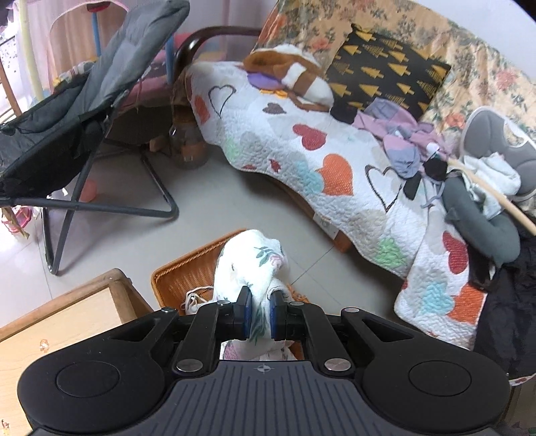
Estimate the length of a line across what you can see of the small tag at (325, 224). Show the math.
Real size ≈ 11.6 cm
Edge pixels: (314, 213), (336, 235)
Size in pixels = √((336 − 314)² + (235 − 213)²) = 31 px
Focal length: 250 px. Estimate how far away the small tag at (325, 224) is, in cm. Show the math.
Distance from the camera = focal length × real size ÷ size in pixels = 250 × 11.6 ÷ 31 = 93.5 cm
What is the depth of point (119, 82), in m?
0.453
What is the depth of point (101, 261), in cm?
76.6
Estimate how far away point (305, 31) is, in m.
0.841
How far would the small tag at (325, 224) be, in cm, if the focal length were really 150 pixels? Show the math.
Distance from the camera = focal length × real size ÷ size in pixels = 150 × 11.6 ÷ 31 = 56.1 cm
